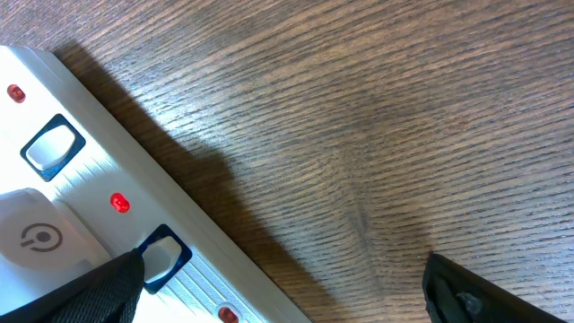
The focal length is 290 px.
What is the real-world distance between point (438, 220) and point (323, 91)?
5.6 cm

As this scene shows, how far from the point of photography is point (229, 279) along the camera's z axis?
102mm

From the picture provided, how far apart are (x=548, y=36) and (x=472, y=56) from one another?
1.8cm

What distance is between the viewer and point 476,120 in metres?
0.085

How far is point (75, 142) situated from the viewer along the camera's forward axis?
105mm

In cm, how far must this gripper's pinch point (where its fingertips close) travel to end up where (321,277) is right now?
2.2

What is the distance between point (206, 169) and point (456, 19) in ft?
0.310

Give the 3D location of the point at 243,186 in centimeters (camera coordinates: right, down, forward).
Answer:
(-1.5, 1.0, 10.9)

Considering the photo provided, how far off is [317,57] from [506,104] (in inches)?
2.23

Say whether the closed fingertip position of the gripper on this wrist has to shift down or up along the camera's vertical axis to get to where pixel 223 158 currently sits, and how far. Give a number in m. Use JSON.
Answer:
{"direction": "up", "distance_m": 0.036}

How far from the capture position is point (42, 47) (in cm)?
12.0

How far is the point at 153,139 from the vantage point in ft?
0.378

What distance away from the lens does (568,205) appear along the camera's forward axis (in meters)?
0.083

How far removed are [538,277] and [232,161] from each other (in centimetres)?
10.6

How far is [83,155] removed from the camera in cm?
10.5

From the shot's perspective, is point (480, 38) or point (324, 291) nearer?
point (480, 38)

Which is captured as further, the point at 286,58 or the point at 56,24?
the point at 56,24

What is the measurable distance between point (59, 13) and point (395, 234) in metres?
0.153

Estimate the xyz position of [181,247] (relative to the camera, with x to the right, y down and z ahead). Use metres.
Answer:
(-0.036, 0.030, 0.102)

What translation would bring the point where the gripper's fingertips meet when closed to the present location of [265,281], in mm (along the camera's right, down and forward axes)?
(-7, 11, 16)

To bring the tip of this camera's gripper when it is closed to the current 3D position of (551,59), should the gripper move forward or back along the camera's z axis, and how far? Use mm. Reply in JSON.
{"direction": "back", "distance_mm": 17}

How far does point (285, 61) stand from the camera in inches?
3.78

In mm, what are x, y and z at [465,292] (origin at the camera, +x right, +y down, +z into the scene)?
(47, 34, 74)

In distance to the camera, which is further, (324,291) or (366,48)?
(324,291)

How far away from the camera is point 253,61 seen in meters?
0.099
